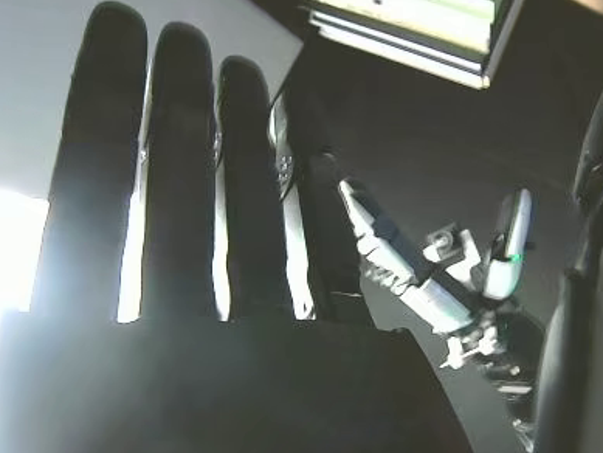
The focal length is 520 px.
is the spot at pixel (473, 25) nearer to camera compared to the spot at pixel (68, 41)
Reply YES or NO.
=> YES
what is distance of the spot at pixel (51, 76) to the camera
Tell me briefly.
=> Roughly 497 mm.
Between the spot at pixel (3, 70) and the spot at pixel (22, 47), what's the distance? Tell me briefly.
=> The distance is about 26 mm.
